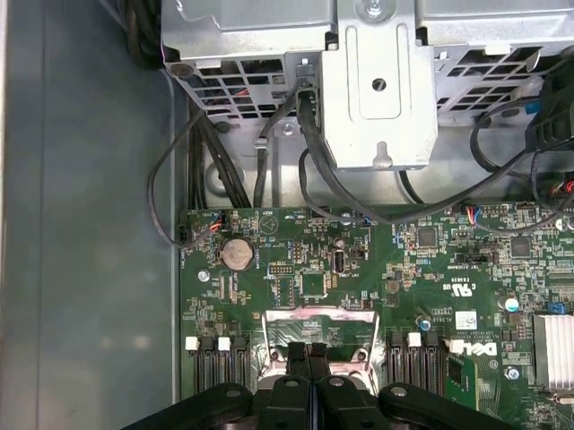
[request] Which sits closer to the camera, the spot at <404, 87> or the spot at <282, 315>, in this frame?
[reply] It looks like the spot at <404, 87> is nearer.
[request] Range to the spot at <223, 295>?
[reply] About 23.5 centimeters.
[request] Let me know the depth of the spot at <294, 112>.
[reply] I'd say 23.7 centimeters.
